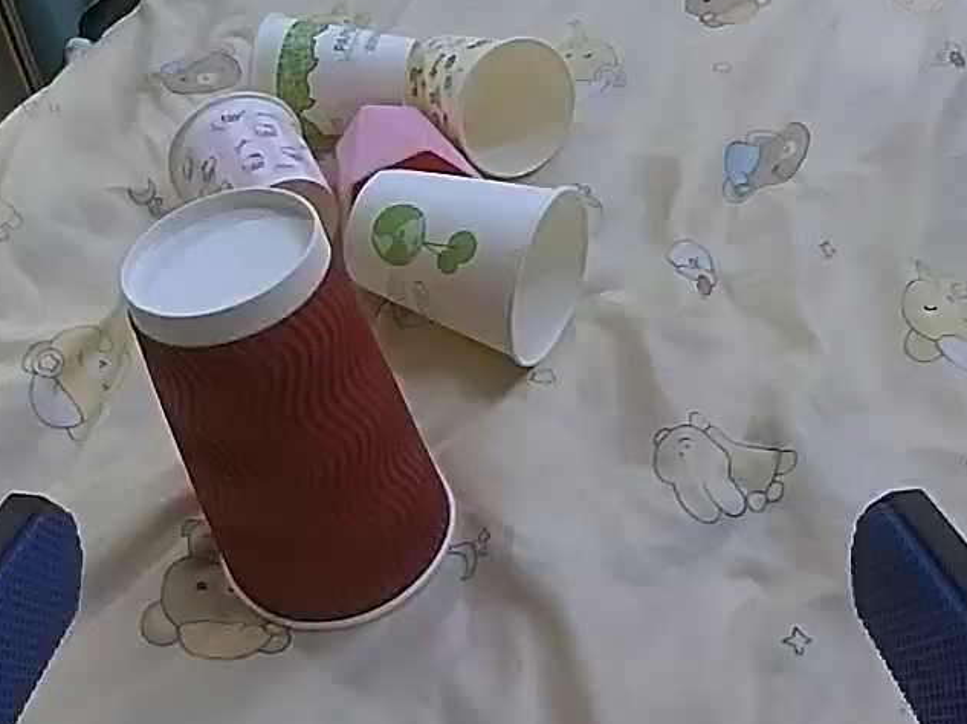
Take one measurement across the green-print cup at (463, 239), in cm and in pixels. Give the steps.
True span ≈ 5.9 cm
Endpoints: (453, 332), (470, 178)
Span in the image = √((470 − 453)² + (332 − 178)²) = 155 px
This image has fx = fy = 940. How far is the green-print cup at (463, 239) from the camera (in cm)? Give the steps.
Depth = focal length × true span / span in the image = 940 × 5.9 / 155 = 35.8 cm
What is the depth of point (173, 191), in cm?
48.7
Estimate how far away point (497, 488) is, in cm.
32.3
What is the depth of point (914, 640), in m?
0.086
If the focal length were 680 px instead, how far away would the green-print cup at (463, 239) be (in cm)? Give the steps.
Depth = focal length × true span / span in the image = 680 × 5.9 / 155 = 25.9 cm
